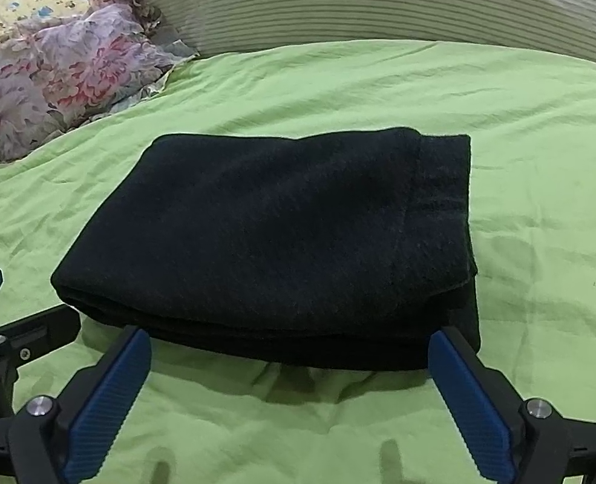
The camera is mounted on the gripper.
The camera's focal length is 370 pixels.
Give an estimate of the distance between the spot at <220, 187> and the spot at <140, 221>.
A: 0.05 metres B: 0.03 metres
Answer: A
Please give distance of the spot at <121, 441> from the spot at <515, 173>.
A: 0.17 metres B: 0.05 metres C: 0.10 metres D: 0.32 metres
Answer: D
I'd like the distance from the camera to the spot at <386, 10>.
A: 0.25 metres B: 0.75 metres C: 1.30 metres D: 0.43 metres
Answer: D
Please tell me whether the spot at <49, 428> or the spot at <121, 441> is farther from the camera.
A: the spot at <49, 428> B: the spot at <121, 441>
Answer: B
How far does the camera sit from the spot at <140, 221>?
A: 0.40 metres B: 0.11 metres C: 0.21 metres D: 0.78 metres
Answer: C
